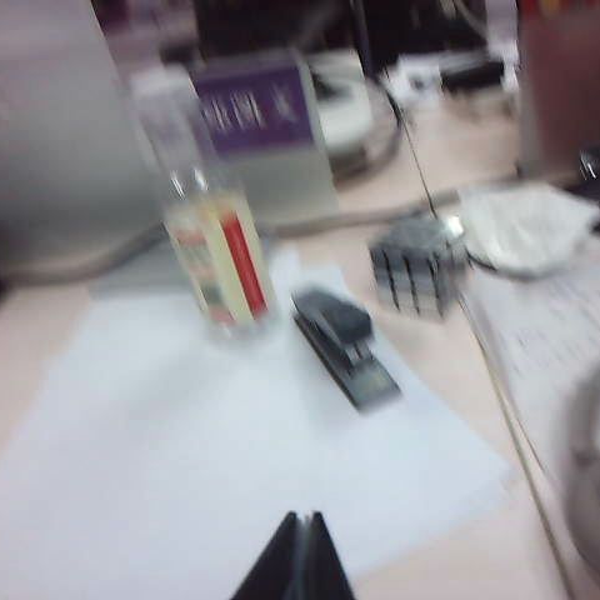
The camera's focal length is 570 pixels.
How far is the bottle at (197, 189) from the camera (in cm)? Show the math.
True size ≈ 19.6 cm
Opposite edges: (160, 69), (242, 329)
Size in the image = √((242 - 160)² + (329 - 69)²) = 273 px
Depth = focal length · true size / size in the image = 570 · 19.6 / 273 = 40.9 cm
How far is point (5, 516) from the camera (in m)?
0.358
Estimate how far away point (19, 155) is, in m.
0.598
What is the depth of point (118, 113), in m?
0.574
